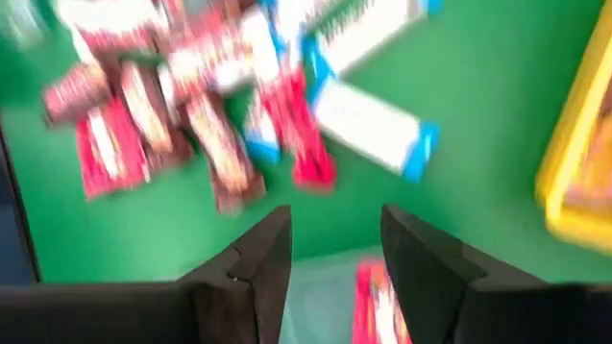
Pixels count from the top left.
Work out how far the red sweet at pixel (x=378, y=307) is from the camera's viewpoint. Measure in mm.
201 mm
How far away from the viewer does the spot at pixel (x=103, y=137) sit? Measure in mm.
276 mm
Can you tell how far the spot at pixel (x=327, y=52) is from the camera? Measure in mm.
220 mm
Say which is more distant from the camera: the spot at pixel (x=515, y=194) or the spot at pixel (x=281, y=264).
the spot at pixel (x=515, y=194)
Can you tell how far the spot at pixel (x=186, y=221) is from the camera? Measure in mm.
264 mm
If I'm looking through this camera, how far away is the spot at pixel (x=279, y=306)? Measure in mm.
83 mm
